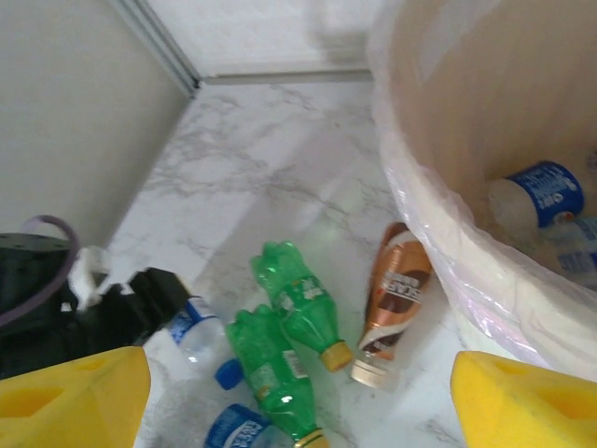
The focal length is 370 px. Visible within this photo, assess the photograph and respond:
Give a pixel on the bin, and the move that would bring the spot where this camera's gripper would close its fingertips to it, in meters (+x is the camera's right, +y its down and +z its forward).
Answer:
(485,103), offset (0.136, -0.127, 0.173)

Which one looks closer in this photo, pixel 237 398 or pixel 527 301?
pixel 527 301

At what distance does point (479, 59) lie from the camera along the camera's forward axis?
0.236m

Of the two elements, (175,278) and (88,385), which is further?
(175,278)

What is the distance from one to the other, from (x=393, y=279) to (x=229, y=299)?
0.226 metres

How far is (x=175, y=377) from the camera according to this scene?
45.9 cm

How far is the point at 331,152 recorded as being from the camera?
53.8 centimetres

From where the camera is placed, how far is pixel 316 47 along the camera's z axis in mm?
602

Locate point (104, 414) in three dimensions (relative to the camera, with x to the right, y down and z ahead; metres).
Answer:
(-0.040, 0.038, 0.074)

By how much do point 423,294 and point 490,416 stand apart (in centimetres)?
30.2

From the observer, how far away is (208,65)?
2.464ft

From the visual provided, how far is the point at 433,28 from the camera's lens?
0.191 m

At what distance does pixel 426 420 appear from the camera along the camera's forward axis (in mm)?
342

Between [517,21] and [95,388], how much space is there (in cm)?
28.7

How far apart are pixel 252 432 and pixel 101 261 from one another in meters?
0.237

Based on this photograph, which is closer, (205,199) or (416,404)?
(416,404)

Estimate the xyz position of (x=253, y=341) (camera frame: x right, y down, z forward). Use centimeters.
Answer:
(-4.8, 12.0, 38.7)

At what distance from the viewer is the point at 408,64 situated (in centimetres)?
17.3
